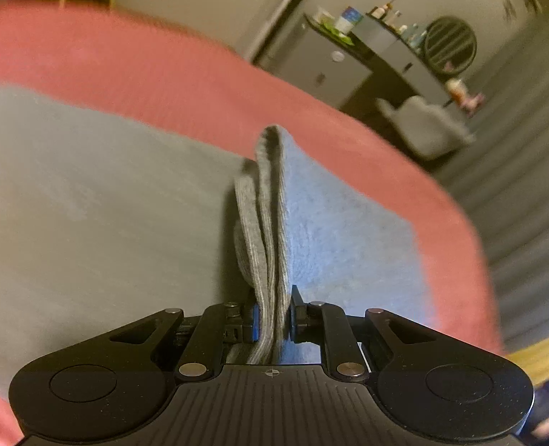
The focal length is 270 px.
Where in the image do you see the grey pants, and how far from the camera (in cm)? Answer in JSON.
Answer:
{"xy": [91, 213], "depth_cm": 15.1}

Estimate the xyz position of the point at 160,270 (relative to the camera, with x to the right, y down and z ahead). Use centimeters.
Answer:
(-7.4, 3.0, 16.3)

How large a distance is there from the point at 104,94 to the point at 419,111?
1.374 meters

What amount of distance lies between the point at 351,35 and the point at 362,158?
4.252 feet

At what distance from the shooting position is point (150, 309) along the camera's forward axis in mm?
149

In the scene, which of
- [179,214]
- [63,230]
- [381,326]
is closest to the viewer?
[381,326]

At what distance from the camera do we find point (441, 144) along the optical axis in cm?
121.6

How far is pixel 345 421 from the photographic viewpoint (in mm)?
44

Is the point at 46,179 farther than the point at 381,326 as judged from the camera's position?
Yes

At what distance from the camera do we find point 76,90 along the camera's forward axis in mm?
202

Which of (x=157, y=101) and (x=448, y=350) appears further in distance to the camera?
(x=157, y=101)

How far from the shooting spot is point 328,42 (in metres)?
1.057

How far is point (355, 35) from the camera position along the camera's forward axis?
3.947 feet

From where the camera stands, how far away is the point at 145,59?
10.92 inches

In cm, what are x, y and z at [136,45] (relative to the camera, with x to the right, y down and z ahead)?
(-19.3, -25.0, 28.2)

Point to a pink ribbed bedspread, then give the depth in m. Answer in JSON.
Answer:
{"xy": [134, 66], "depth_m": 0.262}

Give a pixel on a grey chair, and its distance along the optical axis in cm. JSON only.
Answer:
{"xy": [424, 127], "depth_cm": 118.1}

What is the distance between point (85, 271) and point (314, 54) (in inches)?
52.23

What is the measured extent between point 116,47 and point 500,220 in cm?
161.2

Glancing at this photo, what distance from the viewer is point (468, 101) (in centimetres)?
134.7
